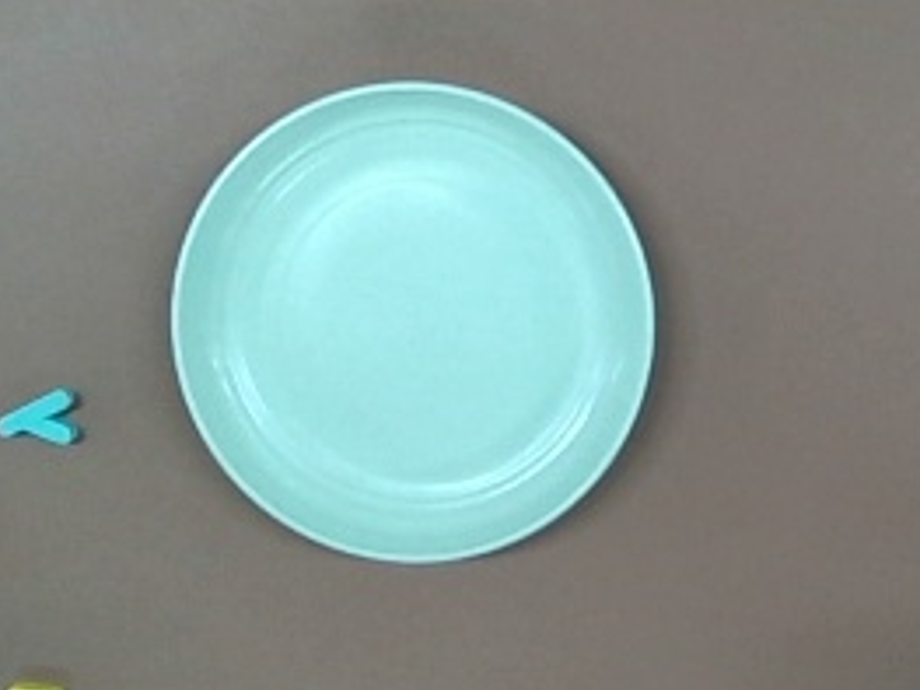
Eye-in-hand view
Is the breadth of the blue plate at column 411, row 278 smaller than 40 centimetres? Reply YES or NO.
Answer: YES
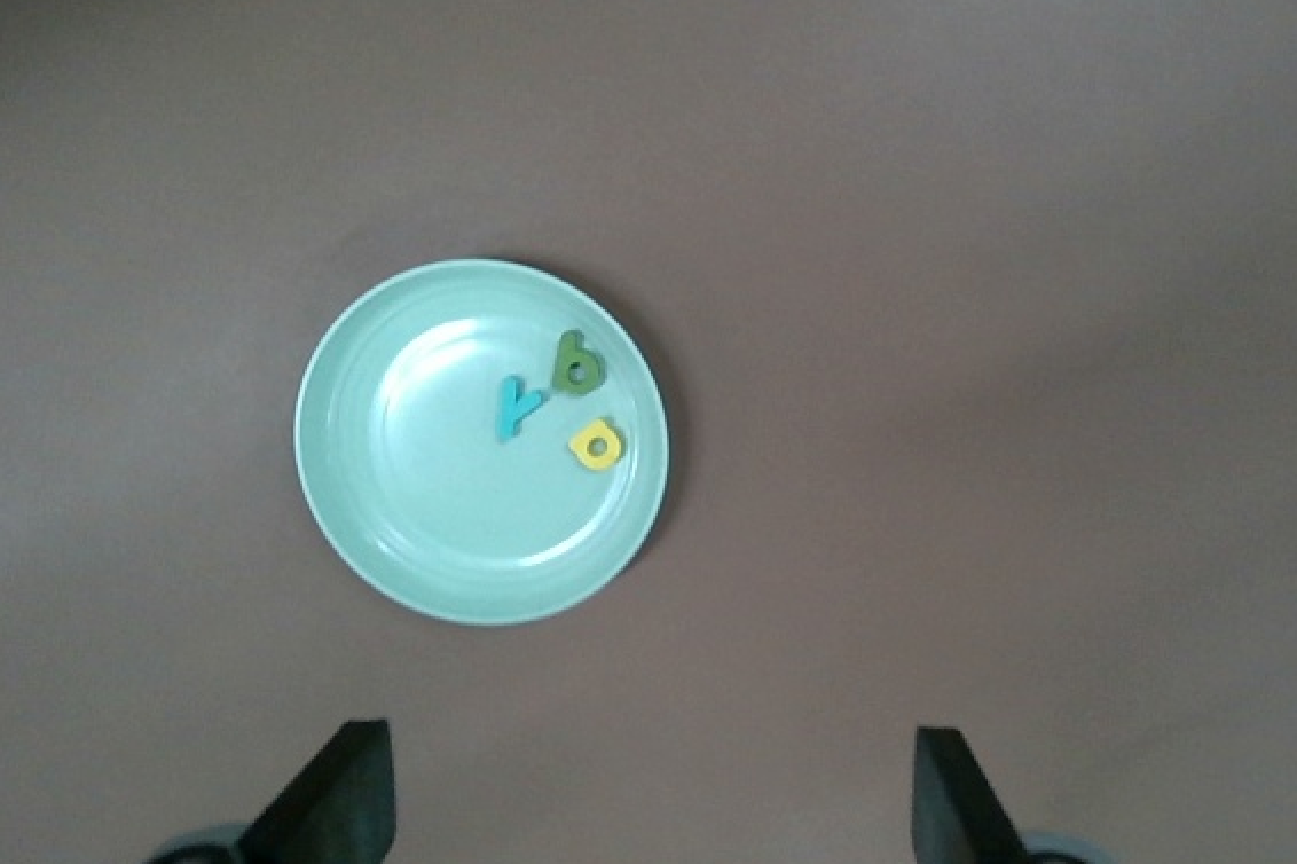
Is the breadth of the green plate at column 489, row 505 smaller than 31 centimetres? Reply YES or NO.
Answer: YES
